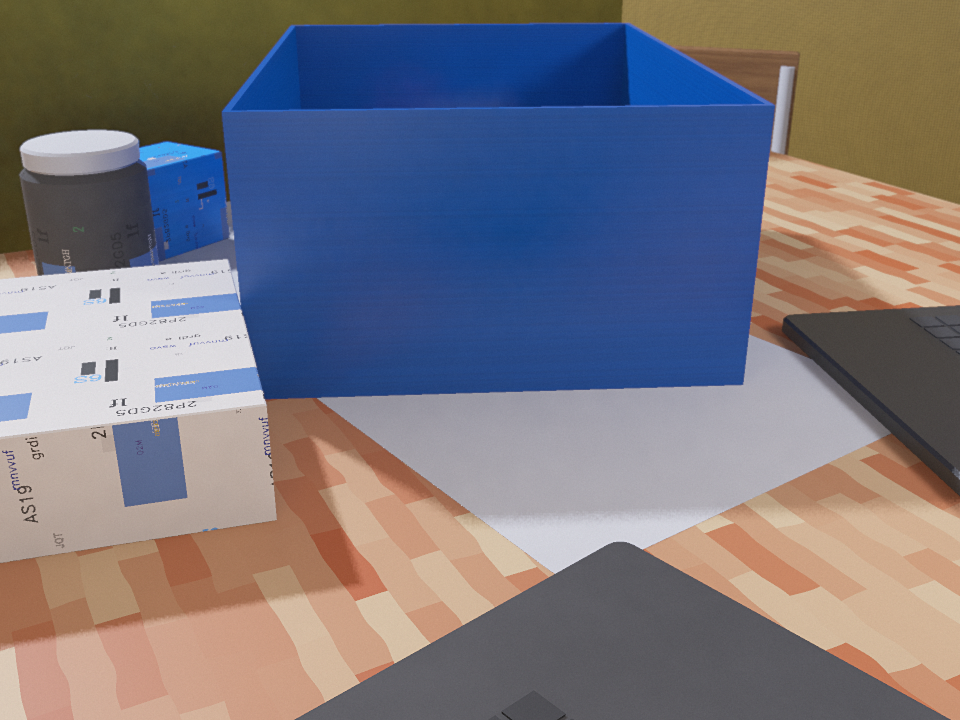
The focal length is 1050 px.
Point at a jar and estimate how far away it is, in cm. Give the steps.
Pixel: (87, 202)
Edge pixels: (26, 209), (149, 194)
Span in the image = sqrt((149 - 26)^2 + (209 - 194)^2) = 124 px
True span: about 8.2 cm
Depth = focal length * true span / span in the image = 1050 * 8.2 / 124 = 69.4 cm
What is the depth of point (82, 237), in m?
0.72
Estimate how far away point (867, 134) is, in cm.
368.6
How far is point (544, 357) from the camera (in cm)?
63.1
